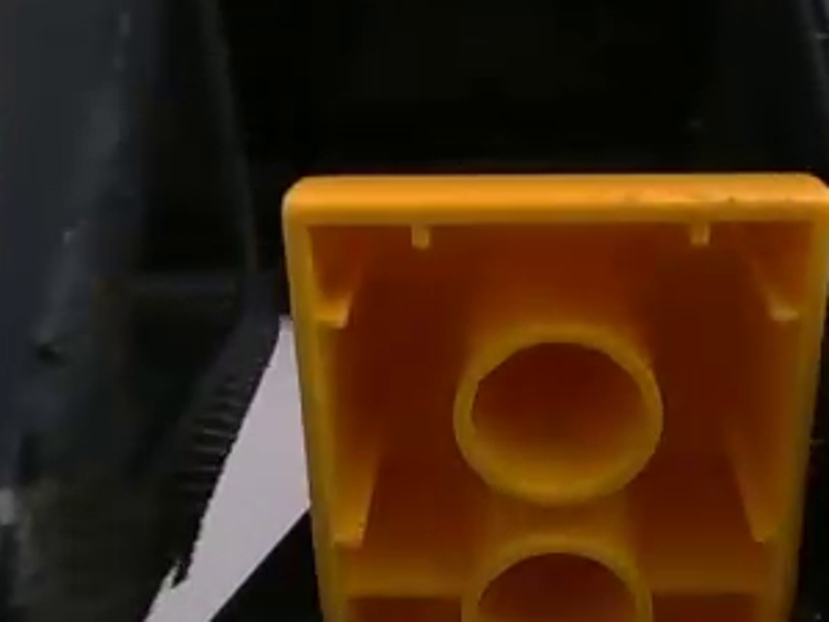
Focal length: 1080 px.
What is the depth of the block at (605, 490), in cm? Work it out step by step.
Physical size ≈ 3.2 cm
Edges: (313, 490), (802, 490)
Size in pixels = 802 − 313 = 489 px
Distance from the camera = focal length × physical size ÷ size in pixels = 1080 × 3.2 ÷ 489 = 7.1 cm
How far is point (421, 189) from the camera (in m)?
0.065
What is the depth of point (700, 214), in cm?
6.4
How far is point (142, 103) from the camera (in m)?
0.076
